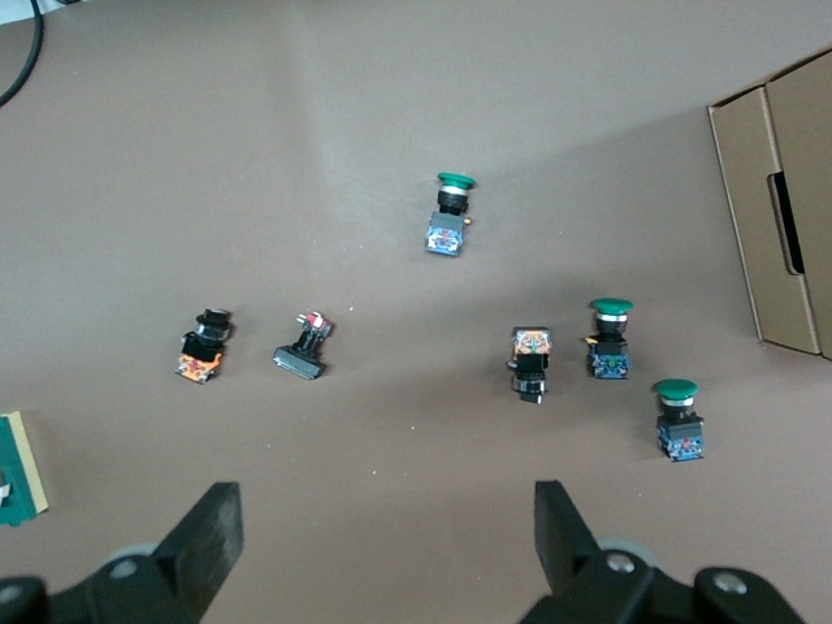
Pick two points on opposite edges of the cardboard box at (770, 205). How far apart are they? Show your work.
Actual span ≈ 24.5 cm
Opposite edges: (770, 76), (770, 341)
Span in pixels = 341 - 76 = 265 px
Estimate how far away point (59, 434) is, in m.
0.575
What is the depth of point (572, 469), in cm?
54.2
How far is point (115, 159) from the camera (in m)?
0.531
